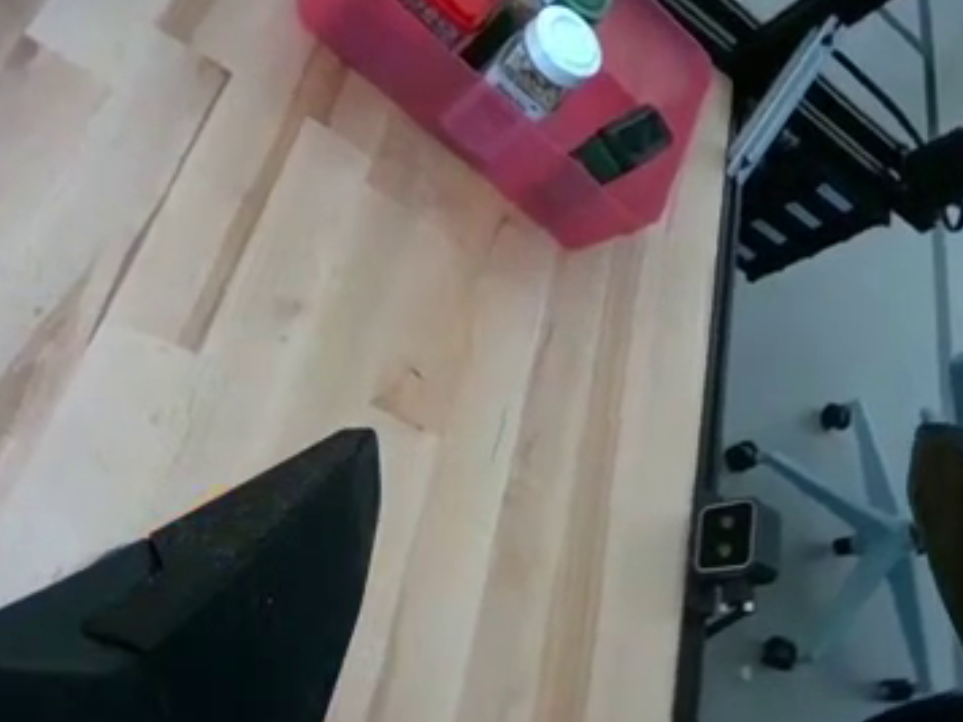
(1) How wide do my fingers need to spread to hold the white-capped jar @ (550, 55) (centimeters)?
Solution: 4.0cm
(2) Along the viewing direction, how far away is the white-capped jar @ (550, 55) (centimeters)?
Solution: 47.2cm
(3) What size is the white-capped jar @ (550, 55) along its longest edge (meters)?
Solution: 0.060m
